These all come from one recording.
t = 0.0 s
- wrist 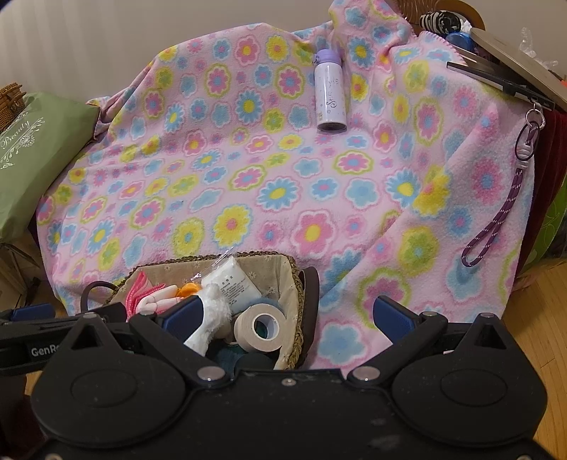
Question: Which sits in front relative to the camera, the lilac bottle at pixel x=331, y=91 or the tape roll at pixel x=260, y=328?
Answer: the tape roll

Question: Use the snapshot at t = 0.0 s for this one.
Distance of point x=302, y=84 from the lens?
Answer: 0.520 metres

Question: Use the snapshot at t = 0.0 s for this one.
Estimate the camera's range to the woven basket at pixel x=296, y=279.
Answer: 0.275 metres

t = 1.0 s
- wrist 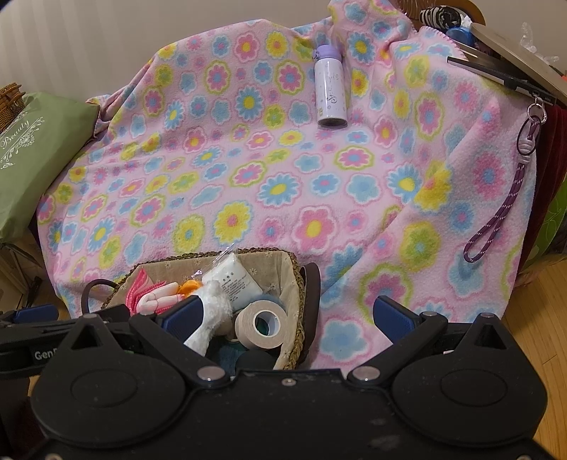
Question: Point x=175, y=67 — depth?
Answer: 0.493 metres

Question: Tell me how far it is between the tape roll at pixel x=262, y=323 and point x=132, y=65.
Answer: 0.722 metres

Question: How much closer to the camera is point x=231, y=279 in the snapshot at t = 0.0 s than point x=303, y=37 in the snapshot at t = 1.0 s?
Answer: 0.180 metres

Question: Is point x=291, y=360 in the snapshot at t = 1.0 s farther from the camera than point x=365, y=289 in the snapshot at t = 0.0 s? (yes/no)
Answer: no

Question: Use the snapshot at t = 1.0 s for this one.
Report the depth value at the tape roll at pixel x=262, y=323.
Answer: 0.254 metres

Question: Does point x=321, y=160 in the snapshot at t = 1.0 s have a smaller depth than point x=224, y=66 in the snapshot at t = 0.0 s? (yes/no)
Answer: yes

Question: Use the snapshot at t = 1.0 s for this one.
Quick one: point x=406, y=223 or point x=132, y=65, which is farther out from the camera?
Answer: point x=132, y=65

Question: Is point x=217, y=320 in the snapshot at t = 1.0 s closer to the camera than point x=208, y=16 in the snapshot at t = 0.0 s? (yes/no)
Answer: yes

